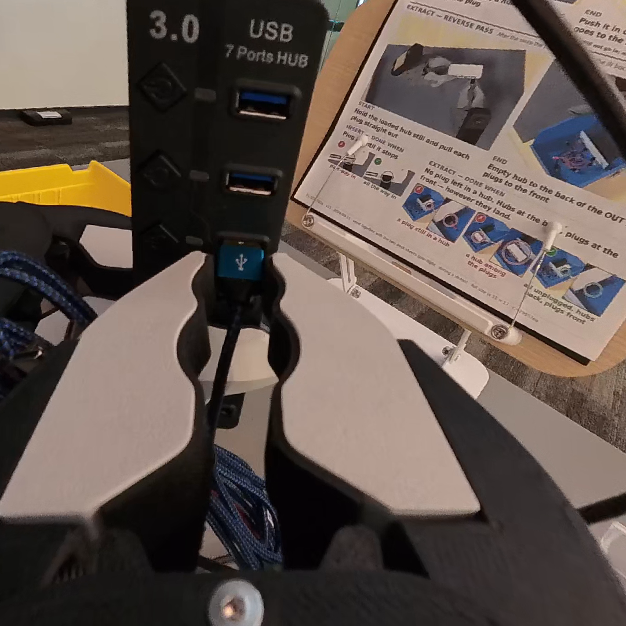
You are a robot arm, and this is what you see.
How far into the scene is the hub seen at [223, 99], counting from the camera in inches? 4.3
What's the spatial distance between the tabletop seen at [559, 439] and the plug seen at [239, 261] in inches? 20.1
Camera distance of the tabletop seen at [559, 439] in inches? 21.4
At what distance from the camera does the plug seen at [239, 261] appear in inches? 5.4
